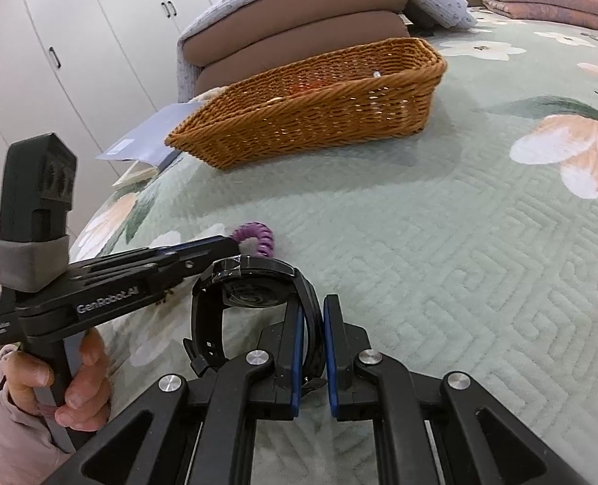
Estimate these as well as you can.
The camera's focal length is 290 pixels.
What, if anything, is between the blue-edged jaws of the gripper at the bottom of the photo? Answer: The strap of a black wristwatch is between the jaws.
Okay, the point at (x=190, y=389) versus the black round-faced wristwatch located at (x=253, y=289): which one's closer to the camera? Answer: The point at (x=190, y=389)
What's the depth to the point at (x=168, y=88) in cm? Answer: 132.8 cm
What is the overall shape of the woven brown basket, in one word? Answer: Rectangular
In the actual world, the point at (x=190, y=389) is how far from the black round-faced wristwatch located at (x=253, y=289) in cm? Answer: 5.9 cm
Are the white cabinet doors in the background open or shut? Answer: The white cabinet doors are shut.
